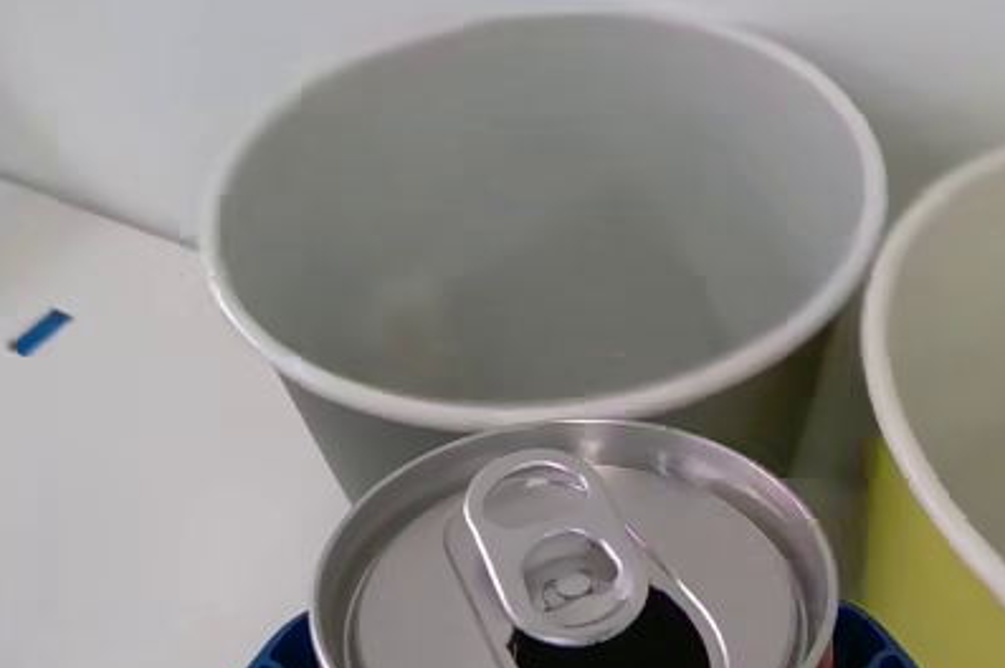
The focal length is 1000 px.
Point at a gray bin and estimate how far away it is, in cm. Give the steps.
Pixel: (330, 413)
Edges: (206, 270), (879, 230)
Apparent size = sqrt((879 - 206)^2 + (270 - 230)^2) = 674 px
Real size: about 18.8 cm
Depth = focal length * real size / apparent size = 1000 * 18.8 / 674 = 27.9 cm
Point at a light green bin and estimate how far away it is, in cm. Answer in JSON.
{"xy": [993, 656], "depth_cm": 21.5}
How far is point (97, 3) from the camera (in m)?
0.538
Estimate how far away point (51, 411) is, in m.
0.551
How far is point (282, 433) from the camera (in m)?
0.528
